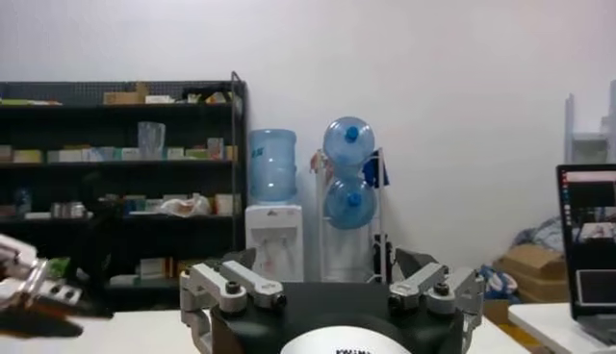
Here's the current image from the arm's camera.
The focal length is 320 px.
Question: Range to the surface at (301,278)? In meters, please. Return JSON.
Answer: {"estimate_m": 1.68}

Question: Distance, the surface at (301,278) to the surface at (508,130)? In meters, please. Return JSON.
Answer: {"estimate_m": 1.65}

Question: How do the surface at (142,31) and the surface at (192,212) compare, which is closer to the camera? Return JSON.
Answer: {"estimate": "surface at (192,212)"}

